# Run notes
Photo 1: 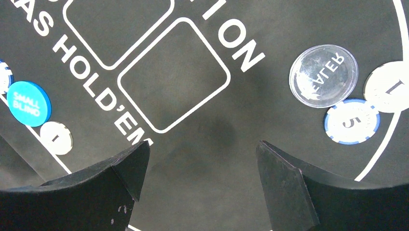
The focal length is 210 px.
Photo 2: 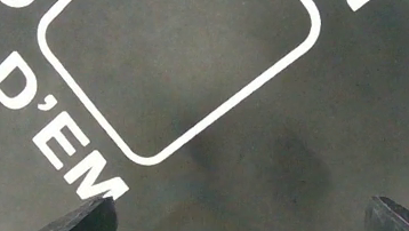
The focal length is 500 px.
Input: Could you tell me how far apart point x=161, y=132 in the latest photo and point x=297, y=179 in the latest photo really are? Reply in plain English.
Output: They're about 5.6 cm apart.
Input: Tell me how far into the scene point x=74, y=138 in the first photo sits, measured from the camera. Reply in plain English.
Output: Approximately 23.1 cm.
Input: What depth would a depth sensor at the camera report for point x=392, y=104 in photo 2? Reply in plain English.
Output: Close to 16.8 cm.
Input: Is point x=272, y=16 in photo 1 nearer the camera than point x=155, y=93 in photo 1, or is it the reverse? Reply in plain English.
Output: point x=272, y=16 in photo 1
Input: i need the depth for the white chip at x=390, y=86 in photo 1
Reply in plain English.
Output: It's 16.1 cm away.
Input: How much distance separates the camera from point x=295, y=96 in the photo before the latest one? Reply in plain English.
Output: 17.5 cm from the camera.
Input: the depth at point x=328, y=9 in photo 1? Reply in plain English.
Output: That's 15.6 cm.
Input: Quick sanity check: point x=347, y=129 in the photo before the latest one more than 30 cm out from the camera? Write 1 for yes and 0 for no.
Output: 0
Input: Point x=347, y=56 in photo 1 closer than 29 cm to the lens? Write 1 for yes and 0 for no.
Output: 1
